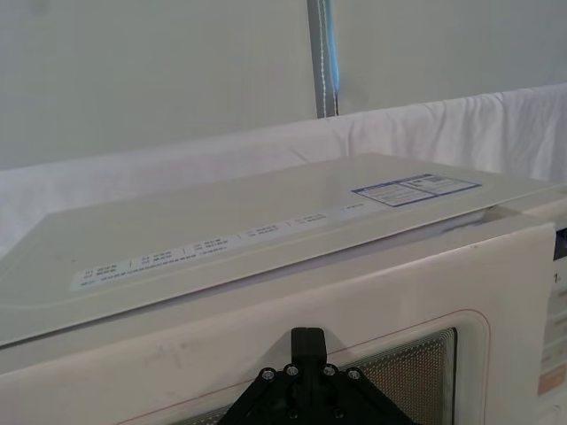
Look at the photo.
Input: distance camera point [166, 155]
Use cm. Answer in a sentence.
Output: The image puts point [166, 155] at a depth of 48.9 centimetres.
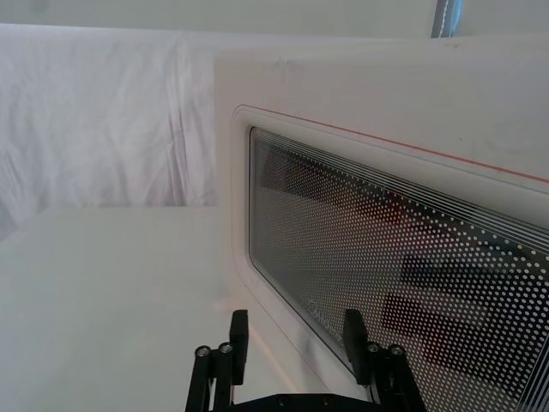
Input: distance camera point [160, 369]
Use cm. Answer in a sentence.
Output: The image puts point [160, 369] at a depth of 29.7 centimetres.
